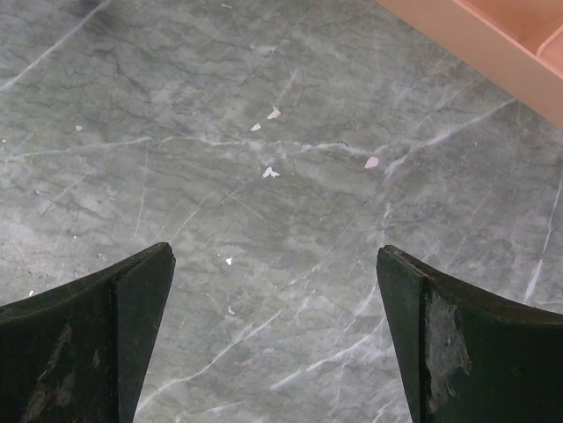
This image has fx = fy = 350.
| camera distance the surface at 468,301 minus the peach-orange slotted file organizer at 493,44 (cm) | -14 |
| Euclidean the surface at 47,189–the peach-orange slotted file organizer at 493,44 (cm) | 31 |
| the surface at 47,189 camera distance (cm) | 23 |
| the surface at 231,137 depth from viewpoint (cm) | 24 |
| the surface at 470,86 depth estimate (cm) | 25 |
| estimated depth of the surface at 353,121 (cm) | 25 |
